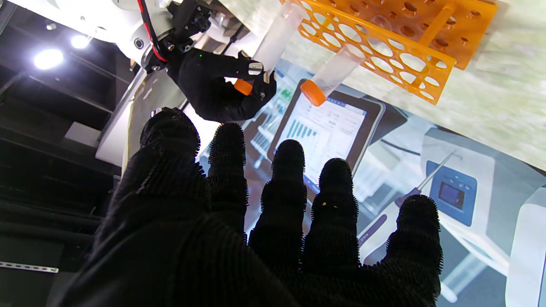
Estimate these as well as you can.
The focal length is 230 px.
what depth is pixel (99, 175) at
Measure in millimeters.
3538 millimeters
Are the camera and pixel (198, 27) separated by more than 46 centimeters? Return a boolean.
false
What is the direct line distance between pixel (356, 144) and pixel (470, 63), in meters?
0.481 meters
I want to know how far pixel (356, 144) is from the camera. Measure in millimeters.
722 millimeters
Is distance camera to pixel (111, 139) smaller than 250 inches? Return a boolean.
true
